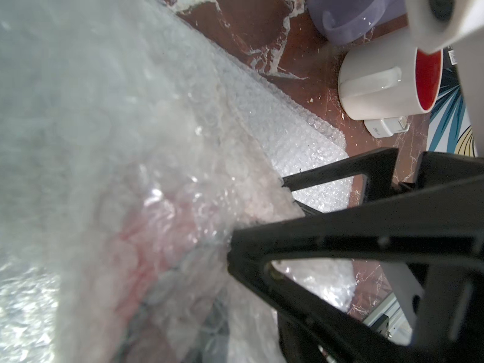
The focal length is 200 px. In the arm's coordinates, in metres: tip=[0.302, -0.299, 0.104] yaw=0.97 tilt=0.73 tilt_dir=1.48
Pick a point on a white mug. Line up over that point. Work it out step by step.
White mug: pixel (382, 85)
Where the gripper would land: (191, 240)
Error right in the picture ~ 0.165 m
Error up in the picture ~ 0.119 m
Picture right, in the arm's axes = (cos(yaw), sin(yaw)) = (cos(0.97), sin(0.97)) = (0.565, 0.825)
Picture up, in the arm's axes = (-sin(yaw), cos(yaw)) = (-0.825, 0.565)
Move = error right * picture right + error up * picture up = 0.165 * (0.565, 0.825) + 0.119 * (-0.825, 0.565) = (-0.005, 0.203) m
New position = tip + move = (0.302, -0.299) + (-0.005, 0.203) = (0.297, -0.096) m
Length of the move = sqrt((-0.005)**2 + 0.203**2) = 0.203 m
Lined up to begin with (within 0.02 m)? 0.203 >= 0.02, so no
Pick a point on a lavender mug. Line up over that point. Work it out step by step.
Lavender mug: pixel (350, 18)
Where the gripper would land: (191, 240)
Error right in the picture ~ 0.119 m
Error up in the picture ~ 0.162 m
Picture right, in the arm's axes = (cos(yaw), sin(yaw)) = (cos(0.97), sin(0.97)) = (0.565, 0.825)
Picture up, in the arm's axes = (-sin(yaw), cos(yaw)) = (-0.825, 0.565)
Move = error right * picture right + error up * picture up = 0.119 * (0.565, 0.825) + 0.162 * (-0.825, 0.565) = (-0.066, 0.190) m
New position = tip + move = (0.302, -0.299) + (-0.066, 0.190) = (0.236, -0.109) m
Length of the move = sqrt((-0.066)**2 + 0.190**2) = 0.201 m
Lined up to begin with (within 0.02 m)? 0.201 >= 0.02, so no
